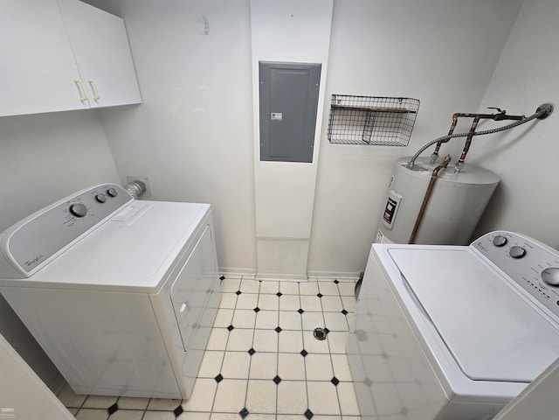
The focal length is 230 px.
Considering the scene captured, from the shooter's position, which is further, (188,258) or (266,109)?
(266,109)

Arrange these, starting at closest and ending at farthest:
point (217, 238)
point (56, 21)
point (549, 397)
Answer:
point (549, 397) < point (56, 21) < point (217, 238)

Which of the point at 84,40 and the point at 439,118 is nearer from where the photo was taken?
the point at 84,40

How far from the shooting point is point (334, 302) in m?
2.20

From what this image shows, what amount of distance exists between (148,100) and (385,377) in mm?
2262

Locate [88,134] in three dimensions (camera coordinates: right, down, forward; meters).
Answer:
(-1.38, -0.55, 1.69)

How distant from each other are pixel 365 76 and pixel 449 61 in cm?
56

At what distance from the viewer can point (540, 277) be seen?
0.97m

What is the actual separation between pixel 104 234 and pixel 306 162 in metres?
1.40

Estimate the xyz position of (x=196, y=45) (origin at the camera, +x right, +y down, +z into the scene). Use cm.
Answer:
(-56, -110, 156)

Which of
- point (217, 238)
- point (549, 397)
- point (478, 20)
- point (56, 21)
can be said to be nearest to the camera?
point (549, 397)

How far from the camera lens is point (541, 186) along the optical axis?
1.27m

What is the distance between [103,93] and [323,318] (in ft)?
7.42

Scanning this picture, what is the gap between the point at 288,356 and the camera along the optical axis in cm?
174

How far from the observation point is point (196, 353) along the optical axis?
1.56 meters

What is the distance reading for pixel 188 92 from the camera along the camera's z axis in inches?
66.5

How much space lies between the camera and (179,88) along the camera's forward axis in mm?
1681

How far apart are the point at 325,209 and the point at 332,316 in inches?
37.1

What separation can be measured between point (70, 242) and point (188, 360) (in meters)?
0.93

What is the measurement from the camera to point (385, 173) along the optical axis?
1.92 meters

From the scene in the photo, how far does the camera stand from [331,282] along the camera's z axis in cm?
242

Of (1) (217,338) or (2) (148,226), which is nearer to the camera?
(2) (148,226)

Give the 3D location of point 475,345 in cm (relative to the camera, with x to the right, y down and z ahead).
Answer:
(66, 45, 78)
